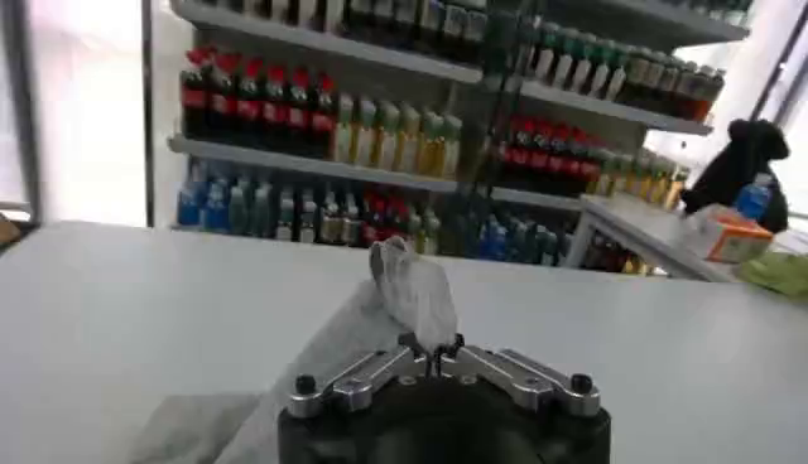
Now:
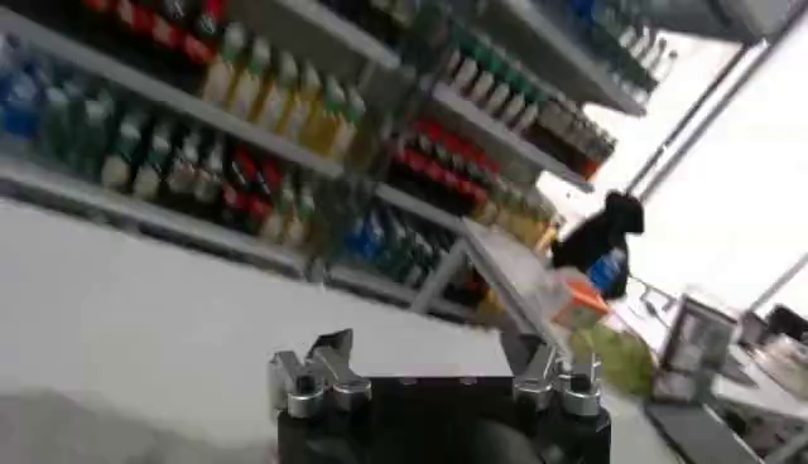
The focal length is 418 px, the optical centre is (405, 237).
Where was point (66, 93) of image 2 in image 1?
[240, 187]
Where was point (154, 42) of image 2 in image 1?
[291, 128]
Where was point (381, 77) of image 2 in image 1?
[467, 93]
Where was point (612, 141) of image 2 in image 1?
[718, 74]
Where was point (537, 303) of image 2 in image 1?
[686, 249]
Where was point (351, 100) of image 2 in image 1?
[449, 121]
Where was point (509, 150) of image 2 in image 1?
[607, 119]
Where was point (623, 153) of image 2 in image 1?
[734, 84]
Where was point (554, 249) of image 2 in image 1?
[686, 198]
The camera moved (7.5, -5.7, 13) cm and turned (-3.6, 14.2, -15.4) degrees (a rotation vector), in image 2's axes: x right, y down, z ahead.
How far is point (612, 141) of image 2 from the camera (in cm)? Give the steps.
Match in image 1: (718, 74)
Lens distortion: small
Without the rotation = (718, 74) rotated by (3.6, -14.2, 15.4) degrees = (614, 135)
Disparity in y = 135 − 141 = -6 px, too small to triangulate
Depth ≈ 162.5 cm
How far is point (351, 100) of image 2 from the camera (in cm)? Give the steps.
Match in image 1: (449, 121)
Lens distortion: small
Without the rotation = (449, 121) rotated by (3.6, -14.2, 15.4) degrees = (379, 95)
Disparity in x = 379 − 351 = 28 px
Pixels from centre = 379 − 405 = -26 px
Depth = (focal length × move right − pixels from centre × move ahead) ÷ disparity = (418 × 7.5 − (-26) × 13) ÷ 28 = (3135 − (-338)) ÷ 28 = 3473 ÷ 28 = 124.0 cm
